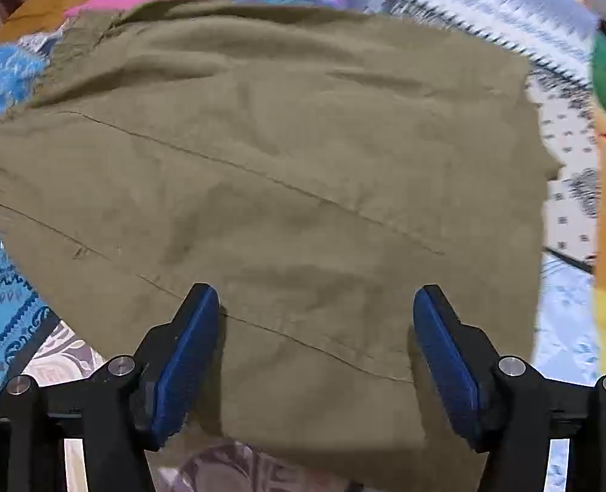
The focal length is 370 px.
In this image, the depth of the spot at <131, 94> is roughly 185 millimetres.
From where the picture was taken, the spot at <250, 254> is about 146 millimetres away.
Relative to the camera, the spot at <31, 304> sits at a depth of 131 millimetres.
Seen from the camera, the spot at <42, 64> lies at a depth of 316 millimetres.
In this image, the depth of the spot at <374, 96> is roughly 202 millimetres.
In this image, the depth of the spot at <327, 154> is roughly 174 millimetres.
